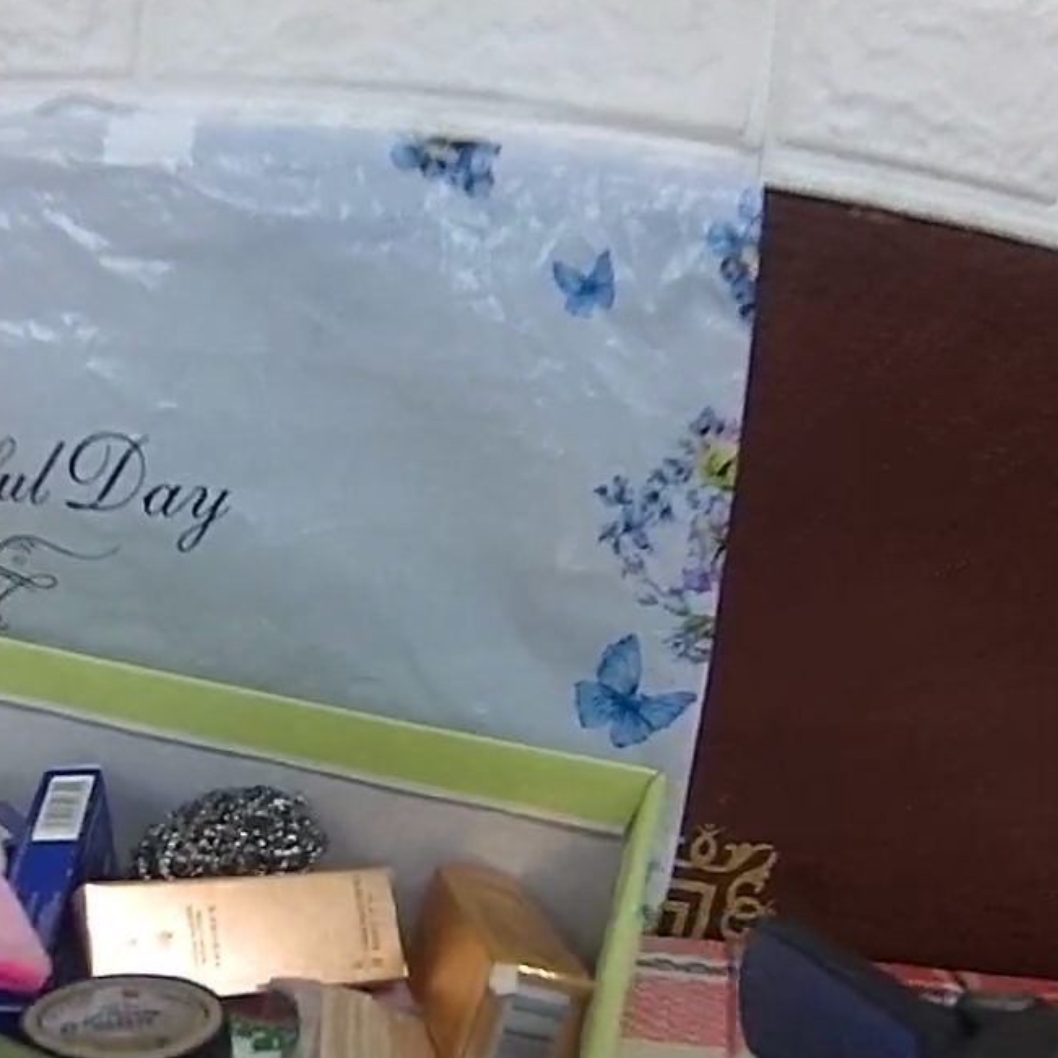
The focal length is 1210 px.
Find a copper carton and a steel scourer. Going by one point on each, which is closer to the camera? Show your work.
Copper carton: pixel (242, 922), depth ≈ 28.7 cm
Steel scourer: pixel (229, 829), depth ≈ 32.0 cm
Depths: 28.7 < 32.0
Answer: copper carton
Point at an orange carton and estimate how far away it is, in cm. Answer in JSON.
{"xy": [498, 975], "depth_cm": 25.0}
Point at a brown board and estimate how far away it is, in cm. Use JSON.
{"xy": [1014, 634], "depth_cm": 33.7}
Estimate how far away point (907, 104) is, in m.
0.314
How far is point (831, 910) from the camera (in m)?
0.380
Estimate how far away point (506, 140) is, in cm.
33.6
